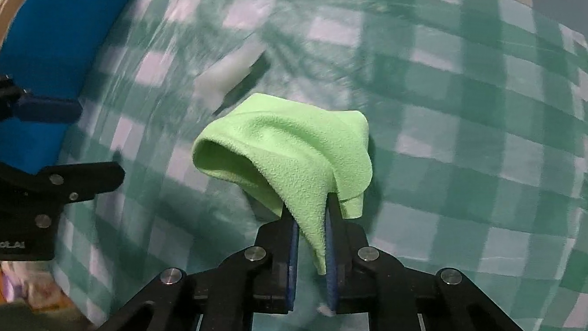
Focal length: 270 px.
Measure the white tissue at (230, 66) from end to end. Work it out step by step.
True size ≈ 5.6 cm
Endpoints: (201, 99), (256, 38)
Size in the image = √((256 - 201)² + (99 - 38)²) = 82 px
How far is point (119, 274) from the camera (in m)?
0.155
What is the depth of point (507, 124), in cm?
13.9
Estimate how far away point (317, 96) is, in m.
0.163
